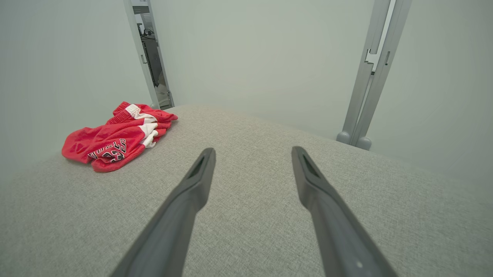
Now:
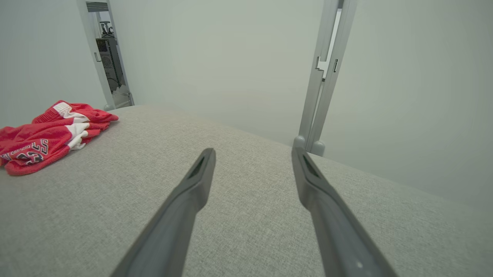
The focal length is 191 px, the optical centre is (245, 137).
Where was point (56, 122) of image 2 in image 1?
[129, 123]
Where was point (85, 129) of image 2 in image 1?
[154, 129]
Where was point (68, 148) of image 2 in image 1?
[143, 146]
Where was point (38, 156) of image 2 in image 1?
[120, 154]
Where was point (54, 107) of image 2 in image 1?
[126, 108]
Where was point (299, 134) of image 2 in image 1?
[343, 129]
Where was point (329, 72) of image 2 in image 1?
[380, 65]
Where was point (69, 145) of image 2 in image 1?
[144, 144]
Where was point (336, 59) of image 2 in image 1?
[389, 51]
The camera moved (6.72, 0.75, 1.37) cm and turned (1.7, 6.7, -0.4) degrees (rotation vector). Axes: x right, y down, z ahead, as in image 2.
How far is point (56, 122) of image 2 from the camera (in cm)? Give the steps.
Same point in image 1: (129, 123)
Lens distortion: too large to triangulate
Estimated depth ≈ 31.0 cm
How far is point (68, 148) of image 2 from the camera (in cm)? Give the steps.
Same point in image 1: (143, 146)
Lens distortion: too large to triangulate
Estimated depth ≈ 29.6 cm
